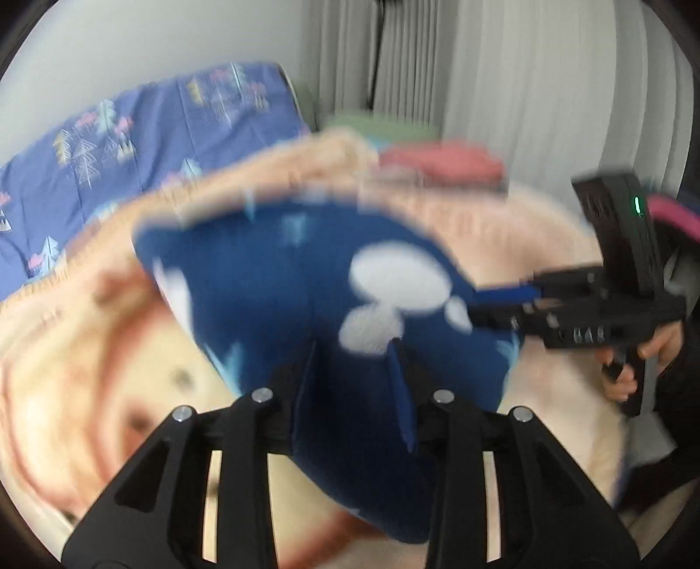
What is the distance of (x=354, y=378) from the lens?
10.6 centimetres

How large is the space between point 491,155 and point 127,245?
72.6cm

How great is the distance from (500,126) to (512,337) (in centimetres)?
104.0

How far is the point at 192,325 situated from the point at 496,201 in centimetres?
46.7

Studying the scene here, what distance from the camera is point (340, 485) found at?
83 mm

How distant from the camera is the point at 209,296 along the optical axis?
137mm

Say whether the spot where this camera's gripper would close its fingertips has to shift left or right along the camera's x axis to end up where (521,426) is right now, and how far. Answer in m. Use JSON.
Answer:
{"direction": "right", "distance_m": 0.049}

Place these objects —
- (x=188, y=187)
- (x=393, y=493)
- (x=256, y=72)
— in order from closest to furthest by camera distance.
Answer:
(x=393, y=493) → (x=188, y=187) → (x=256, y=72)

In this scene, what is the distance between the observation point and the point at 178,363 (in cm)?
18.1

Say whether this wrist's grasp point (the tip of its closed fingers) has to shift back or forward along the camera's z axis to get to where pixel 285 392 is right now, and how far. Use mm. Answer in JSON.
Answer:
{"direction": "back", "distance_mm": 51}

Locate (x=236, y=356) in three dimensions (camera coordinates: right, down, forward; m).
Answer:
(-0.057, 0.038, 0.120)

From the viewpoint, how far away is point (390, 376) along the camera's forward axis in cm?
10.1

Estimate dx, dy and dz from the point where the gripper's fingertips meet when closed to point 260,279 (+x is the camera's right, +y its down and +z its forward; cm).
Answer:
(-4.8, -3.5, 0.7)

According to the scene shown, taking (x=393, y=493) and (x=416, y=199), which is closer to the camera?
(x=393, y=493)

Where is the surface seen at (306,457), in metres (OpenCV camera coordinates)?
(-0.018, 0.071, 0.090)

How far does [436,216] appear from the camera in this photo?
1.130 ft

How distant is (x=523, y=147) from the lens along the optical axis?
2.592 ft

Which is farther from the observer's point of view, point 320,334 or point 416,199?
point 416,199

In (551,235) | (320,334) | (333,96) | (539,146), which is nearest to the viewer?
(320,334)

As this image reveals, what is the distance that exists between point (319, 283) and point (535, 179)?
3.521 feet

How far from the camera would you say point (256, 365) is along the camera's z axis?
0.12 m

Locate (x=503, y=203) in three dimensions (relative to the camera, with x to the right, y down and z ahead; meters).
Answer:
(0.263, -0.131, 0.402)

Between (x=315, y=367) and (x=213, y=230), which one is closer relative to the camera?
(x=315, y=367)

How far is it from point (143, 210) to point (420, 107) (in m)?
1.08

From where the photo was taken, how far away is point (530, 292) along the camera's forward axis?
17.7 cm

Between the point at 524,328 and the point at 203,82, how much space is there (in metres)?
1.25

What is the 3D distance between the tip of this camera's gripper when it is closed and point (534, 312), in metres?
0.11
